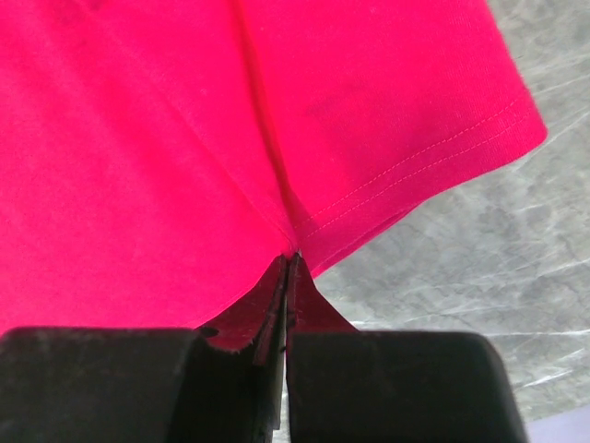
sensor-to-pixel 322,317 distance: 8.6 centimetres.
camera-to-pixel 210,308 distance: 19.9 centimetres.
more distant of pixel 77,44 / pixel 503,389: Pixel 77,44.
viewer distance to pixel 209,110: 13.9 centimetres.
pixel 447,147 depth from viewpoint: 14.5 centimetres.
